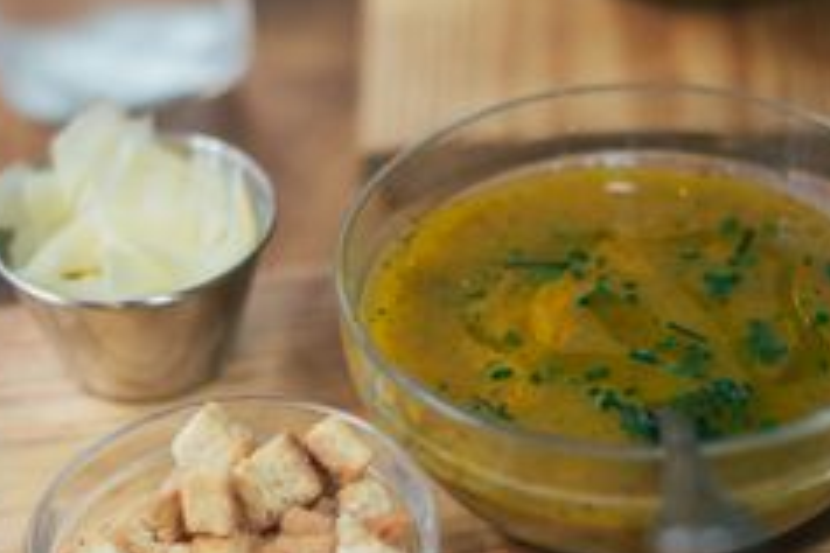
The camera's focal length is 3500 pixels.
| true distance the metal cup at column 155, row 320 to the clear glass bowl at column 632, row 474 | 13.2 cm |
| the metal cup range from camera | 80.1 cm |
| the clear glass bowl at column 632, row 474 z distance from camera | 73.0 cm |
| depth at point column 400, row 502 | 75.6 cm |
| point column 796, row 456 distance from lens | 73.4 cm |
